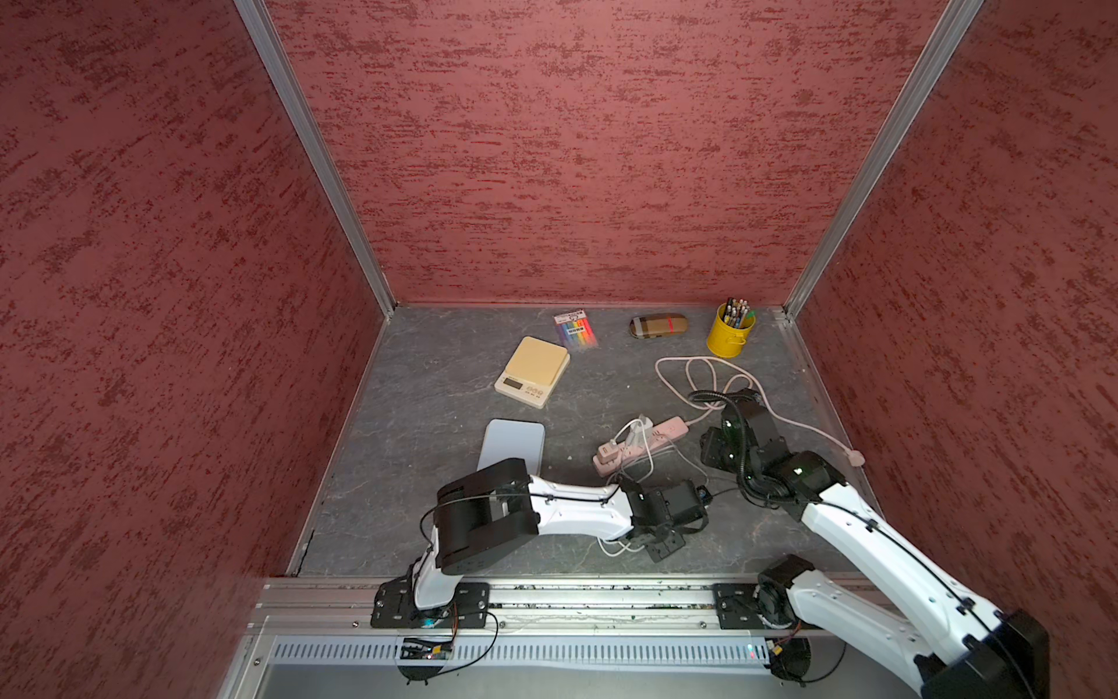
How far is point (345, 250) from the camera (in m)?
1.05
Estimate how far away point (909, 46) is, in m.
0.77
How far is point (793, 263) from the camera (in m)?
1.16
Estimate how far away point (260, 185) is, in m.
0.76
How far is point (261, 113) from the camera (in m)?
0.77
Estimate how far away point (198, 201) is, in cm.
62.9
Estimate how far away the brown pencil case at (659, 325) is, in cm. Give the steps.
Opposite edges: (629, 325), (689, 325)
Physical size ≈ 16.9 cm
Size in the image = 689 - 629 = 60 px
Focal length ≈ 420 px
Distance from the camera = focal length * physical size / size in the image = 420 * 16.9 / 60 = 118.3 cm
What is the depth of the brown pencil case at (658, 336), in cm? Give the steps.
Opposite edges: (636, 338), (679, 335)
Physical size ≈ 11.9 cm
Size in the image = sqrt((679 - 636)^2 + (338 - 335)^2) = 43 px
Distance from the camera = focal length * physical size / size in the image = 420 * 11.9 / 43 = 116.2 cm
